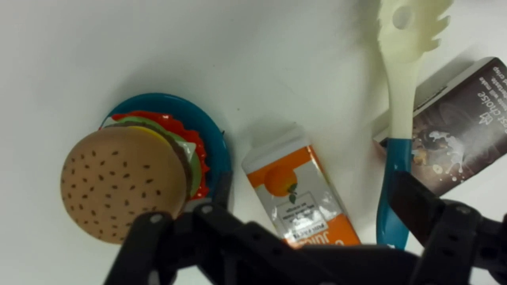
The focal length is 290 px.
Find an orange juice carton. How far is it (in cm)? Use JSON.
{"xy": [282, 167], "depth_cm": 17.6}
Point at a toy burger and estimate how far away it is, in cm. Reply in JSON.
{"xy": [136, 170], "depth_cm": 14.0}
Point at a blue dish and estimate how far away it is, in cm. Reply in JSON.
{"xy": [152, 102], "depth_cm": 18.7}
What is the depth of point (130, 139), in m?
0.142
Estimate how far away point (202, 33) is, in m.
0.187
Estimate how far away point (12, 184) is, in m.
0.226
